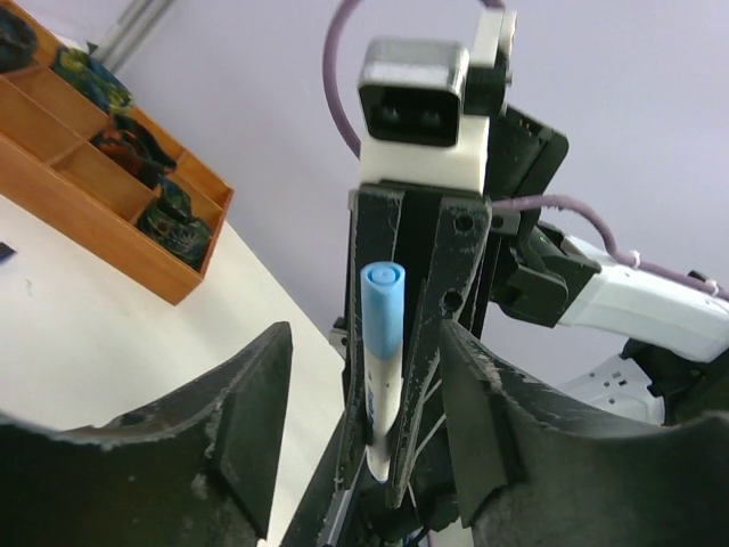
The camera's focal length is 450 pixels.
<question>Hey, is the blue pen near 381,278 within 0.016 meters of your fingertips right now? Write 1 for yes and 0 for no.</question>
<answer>0</answer>
